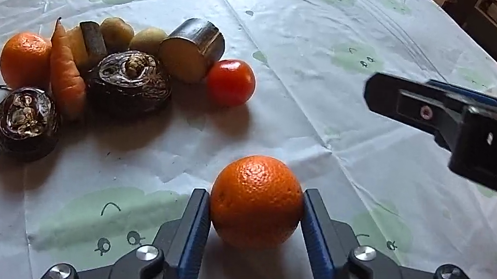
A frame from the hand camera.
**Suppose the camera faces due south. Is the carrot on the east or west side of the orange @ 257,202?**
East.

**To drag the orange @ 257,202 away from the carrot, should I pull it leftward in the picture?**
No.

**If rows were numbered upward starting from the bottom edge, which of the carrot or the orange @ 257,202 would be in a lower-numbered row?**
The orange.

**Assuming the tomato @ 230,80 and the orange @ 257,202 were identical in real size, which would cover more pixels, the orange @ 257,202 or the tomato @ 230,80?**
The orange.

